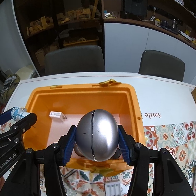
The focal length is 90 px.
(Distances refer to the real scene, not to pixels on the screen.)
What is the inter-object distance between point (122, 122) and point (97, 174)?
18.7cm

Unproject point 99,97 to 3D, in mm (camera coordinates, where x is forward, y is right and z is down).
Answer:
(254, 5, -1)

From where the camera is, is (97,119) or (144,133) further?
(144,133)

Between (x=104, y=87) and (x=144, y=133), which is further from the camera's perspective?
(x=104, y=87)

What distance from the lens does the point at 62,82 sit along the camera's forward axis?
1.532 feet

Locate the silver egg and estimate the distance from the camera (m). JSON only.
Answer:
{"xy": [97, 134], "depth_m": 0.090}

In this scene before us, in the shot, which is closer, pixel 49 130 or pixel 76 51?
pixel 49 130

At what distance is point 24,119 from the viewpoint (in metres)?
0.10

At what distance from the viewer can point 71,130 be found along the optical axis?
9.6 cm

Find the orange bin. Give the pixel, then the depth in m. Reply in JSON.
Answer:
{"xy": [134, 105], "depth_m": 0.194}

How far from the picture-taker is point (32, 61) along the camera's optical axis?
86.8cm

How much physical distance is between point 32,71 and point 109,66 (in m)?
1.05

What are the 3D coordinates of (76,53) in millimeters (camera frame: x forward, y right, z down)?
(493, -123, -261)

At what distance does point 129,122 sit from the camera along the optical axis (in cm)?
19.9

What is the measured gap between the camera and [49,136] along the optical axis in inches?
11.25

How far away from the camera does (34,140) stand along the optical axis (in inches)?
8.04

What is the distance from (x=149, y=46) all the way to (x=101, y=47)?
47.8 cm

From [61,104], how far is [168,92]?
0.52m

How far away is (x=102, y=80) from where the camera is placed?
455 millimetres
